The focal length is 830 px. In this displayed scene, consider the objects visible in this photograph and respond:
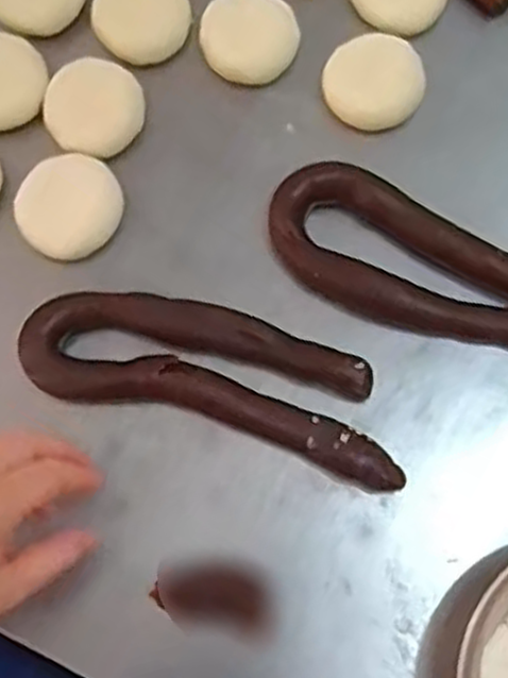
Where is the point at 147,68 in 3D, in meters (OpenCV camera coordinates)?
(-0.075, -0.189, 0.599)

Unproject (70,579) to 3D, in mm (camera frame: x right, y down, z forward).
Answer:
(-119, 157, 535)

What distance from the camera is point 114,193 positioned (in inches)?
22.14

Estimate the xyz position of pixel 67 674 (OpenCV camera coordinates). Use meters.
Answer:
(-0.121, 0.216, 0.527)

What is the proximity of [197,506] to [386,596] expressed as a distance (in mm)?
133

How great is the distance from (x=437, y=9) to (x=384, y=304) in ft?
0.759

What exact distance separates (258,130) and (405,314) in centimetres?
16.8

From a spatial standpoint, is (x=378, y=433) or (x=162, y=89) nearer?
(x=378, y=433)

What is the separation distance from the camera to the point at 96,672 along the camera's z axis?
51.5cm

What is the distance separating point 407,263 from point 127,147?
0.209 meters

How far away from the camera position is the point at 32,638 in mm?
523

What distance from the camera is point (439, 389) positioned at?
0.539m

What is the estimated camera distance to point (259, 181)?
0.575 metres

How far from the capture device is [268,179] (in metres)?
0.576

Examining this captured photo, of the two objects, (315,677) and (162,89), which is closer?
(315,677)

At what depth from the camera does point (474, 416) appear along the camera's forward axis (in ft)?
1.744

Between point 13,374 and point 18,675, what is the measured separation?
192 millimetres

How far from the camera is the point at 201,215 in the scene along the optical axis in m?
0.569

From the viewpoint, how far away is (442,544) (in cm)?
51.2

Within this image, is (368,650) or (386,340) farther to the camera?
(386,340)

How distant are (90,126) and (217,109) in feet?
0.289
